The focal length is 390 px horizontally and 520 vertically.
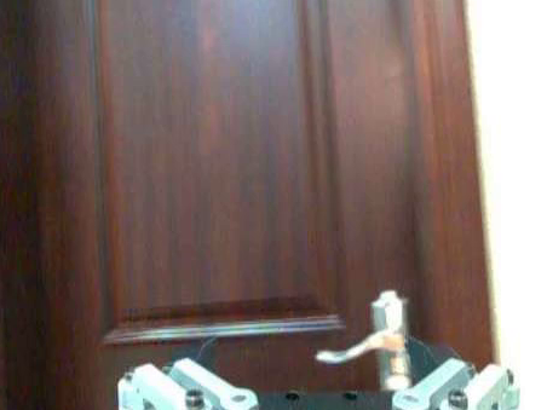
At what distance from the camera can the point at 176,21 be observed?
2.363 ft

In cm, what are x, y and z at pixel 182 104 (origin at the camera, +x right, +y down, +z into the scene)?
(-15.8, -13.2, 71.0)

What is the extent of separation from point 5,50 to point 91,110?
0.160 m

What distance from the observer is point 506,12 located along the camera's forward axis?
468 mm

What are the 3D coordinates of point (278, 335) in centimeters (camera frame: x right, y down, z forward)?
(1.1, 16.0, 64.3)

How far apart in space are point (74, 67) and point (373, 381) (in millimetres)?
692

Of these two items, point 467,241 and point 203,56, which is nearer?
point 467,241

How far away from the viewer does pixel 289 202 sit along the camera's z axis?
644 millimetres

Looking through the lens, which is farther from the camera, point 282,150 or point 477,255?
point 282,150

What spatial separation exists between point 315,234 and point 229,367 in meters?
0.224

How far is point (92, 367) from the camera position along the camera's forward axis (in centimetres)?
74.9

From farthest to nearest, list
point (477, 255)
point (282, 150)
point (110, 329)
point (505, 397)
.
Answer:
1. point (110, 329)
2. point (282, 150)
3. point (477, 255)
4. point (505, 397)

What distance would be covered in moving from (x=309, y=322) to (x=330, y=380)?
7.4cm

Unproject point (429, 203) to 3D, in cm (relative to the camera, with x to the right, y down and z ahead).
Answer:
(19.0, -0.1, 47.2)

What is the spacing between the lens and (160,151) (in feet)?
2.366

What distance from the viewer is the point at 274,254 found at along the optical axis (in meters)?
0.650

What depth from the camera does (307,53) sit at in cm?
64.0

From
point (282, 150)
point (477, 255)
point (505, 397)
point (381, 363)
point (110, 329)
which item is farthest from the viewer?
point (110, 329)

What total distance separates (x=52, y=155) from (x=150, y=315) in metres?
0.310

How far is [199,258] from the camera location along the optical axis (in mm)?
691

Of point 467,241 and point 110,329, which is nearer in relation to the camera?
point 467,241

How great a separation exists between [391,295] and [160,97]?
47.2 cm

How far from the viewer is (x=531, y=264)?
44.6 cm
